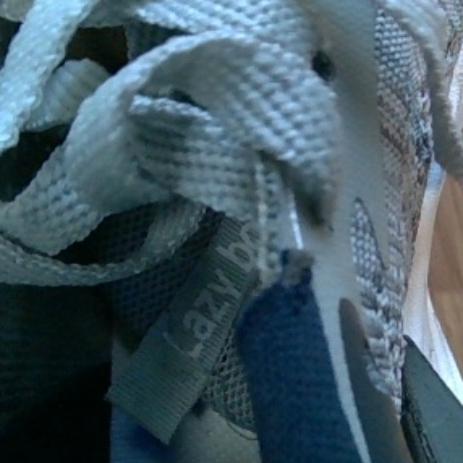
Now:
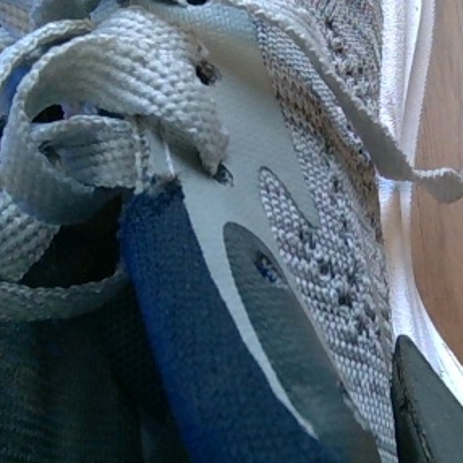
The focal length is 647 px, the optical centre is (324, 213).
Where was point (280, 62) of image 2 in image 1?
moved
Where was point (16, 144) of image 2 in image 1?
moved
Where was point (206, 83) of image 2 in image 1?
moved
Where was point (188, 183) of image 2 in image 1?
moved
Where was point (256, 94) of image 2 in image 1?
moved
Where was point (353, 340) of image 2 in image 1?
moved
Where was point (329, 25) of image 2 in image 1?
moved
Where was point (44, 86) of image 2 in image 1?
moved
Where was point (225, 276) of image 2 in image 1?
moved
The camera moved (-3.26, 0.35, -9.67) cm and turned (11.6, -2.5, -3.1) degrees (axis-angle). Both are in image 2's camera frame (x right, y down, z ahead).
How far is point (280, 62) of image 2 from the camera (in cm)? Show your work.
Same point in image 1: it moved, so can't triangulate
Depth by eye ≈ 8.8 cm
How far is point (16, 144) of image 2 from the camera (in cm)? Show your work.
Same point in image 1: it moved, so can't triangulate
Depth by eye ≈ 6.9 cm
